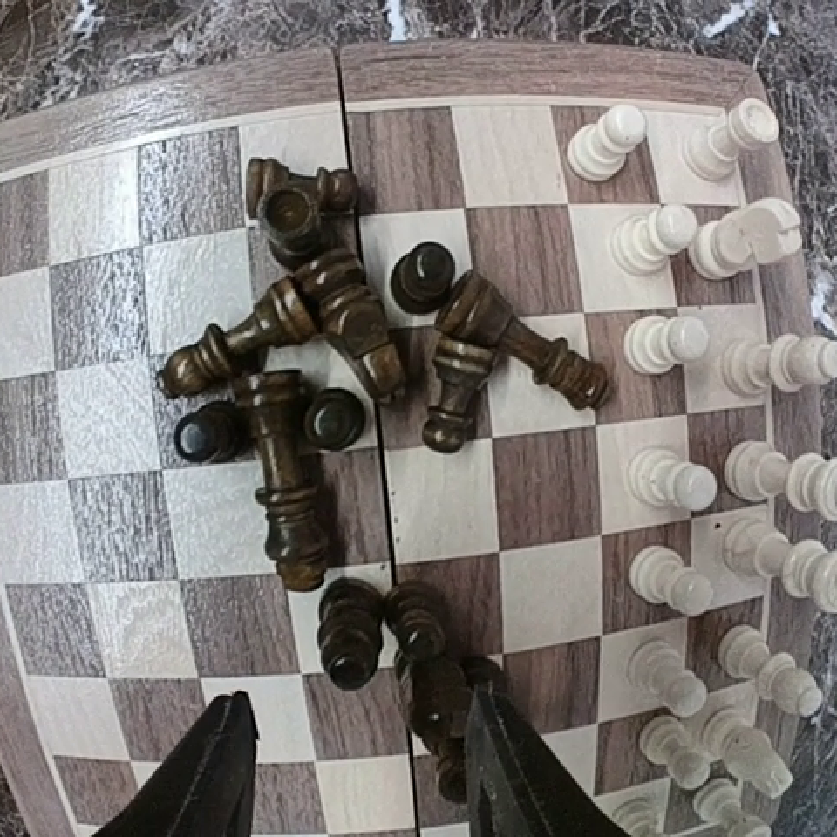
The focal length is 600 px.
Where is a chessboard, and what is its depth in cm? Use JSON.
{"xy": [86, 234], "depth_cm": 15.1}
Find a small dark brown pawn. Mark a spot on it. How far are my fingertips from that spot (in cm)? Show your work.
Where the fingertips would meet: at (360, 723), depth ≈ 9.4 cm
Small dark brown pawn: at (333, 417), depth ≈ 12.9 cm
Forward = object depth - fingertip depth = 12.9 - 9.4 = 3.5 cm
Right of the fingertips ≈ -0.6 cm
Down from the fingertips ≈ -5.2 cm
Distance = √(forward² + right² + down²) = √(3.5² + (-0.6)² + (-5.2)²) = 6.3 cm
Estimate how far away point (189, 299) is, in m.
0.15
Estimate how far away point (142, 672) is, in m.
0.16
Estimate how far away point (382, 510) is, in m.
0.15
